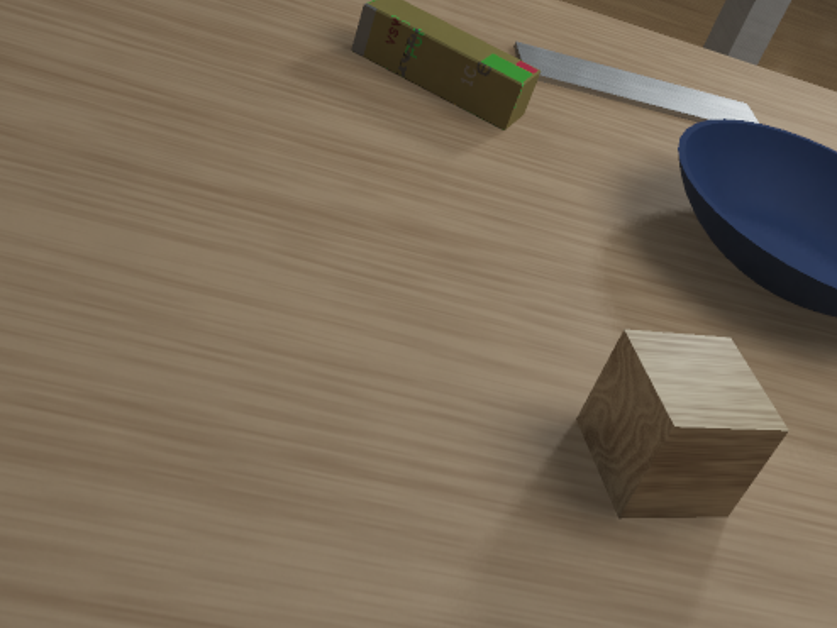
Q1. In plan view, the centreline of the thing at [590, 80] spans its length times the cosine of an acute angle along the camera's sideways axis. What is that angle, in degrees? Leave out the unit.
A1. 4

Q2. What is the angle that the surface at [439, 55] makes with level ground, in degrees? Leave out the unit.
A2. 89

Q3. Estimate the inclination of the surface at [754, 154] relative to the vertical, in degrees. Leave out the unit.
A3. 39

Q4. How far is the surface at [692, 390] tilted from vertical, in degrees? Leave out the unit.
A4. 90

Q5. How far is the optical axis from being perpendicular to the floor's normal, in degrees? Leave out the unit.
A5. 37

